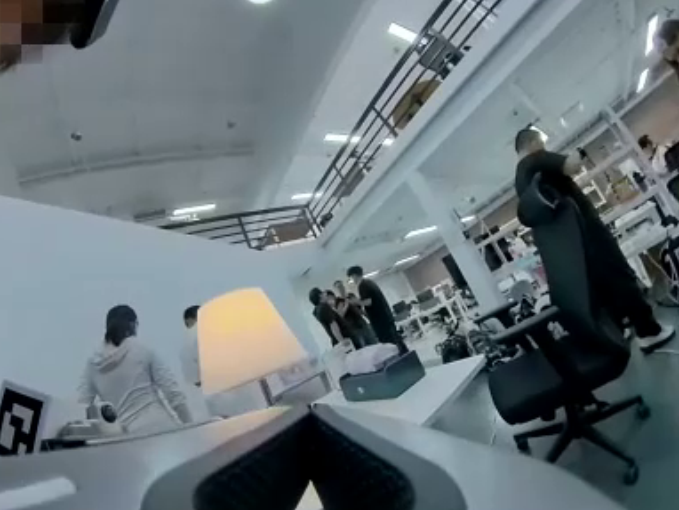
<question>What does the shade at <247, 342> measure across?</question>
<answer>Approx. 15.6 centimeters.</answer>
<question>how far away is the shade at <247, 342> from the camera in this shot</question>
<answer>Approx. 42.3 centimeters.</answer>
